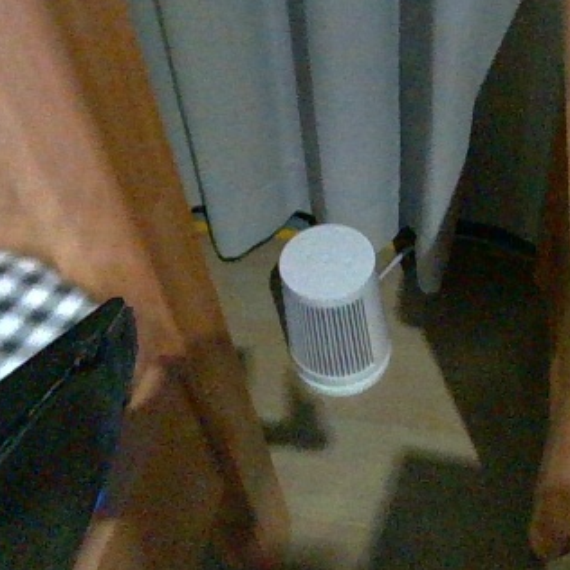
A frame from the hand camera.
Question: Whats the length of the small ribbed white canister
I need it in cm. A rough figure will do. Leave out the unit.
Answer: 22

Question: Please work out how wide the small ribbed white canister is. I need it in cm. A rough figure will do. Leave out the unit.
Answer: 11

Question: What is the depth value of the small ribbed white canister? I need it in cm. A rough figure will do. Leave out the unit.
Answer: 79

